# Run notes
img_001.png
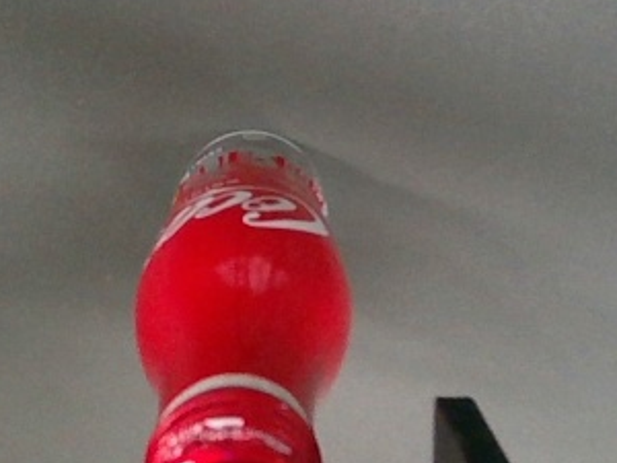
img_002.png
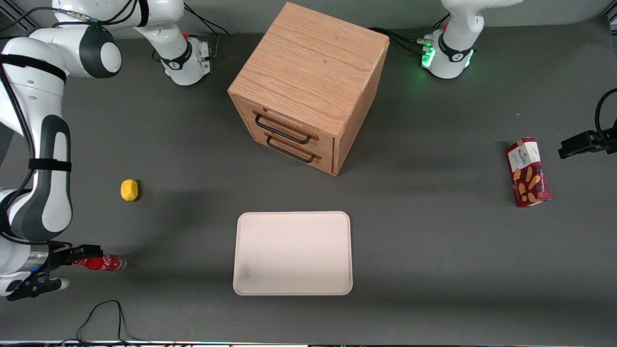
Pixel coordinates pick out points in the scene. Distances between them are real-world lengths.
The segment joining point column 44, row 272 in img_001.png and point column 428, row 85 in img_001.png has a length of 15.7 cm.
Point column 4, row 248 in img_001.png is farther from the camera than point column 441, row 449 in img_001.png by 14.9 cm.
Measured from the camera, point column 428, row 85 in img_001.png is 28.4 cm away.
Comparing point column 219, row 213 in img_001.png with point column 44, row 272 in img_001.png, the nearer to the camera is point column 219, row 213 in img_001.png.
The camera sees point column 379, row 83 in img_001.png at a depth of 28.2 cm.
